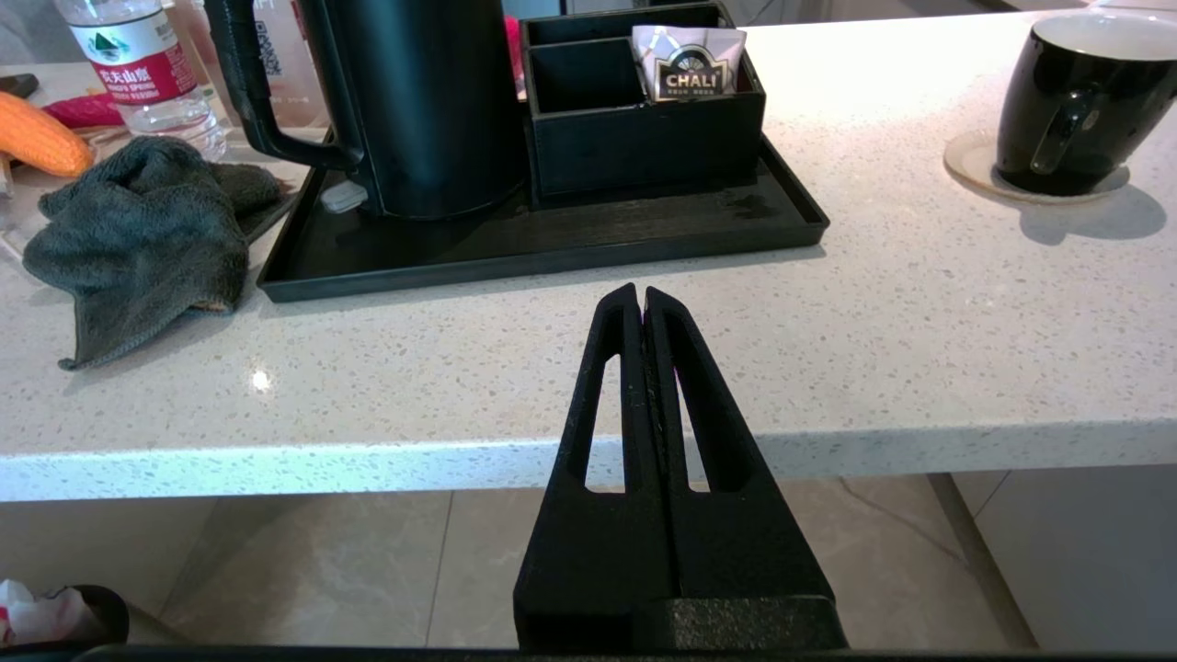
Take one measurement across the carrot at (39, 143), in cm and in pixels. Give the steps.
Actual span ~ 4.4 cm
Endpoints: (30, 165), (51, 116)
Apparent span = sqrt((51 - 30)**2 + (165 - 116)**2) = 53 px
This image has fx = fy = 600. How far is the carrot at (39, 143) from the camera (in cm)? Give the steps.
Depth = focal length * actual span / apparent span = 600 * 4.4 / 53 = 49.8 cm
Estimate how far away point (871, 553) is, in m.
1.059
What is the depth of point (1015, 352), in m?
0.310
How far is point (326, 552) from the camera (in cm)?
111.9
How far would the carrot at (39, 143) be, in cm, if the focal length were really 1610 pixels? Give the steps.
Depth = focal length * actual span / apparent span = 1610 * 4.4 / 53 = 133.7 cm
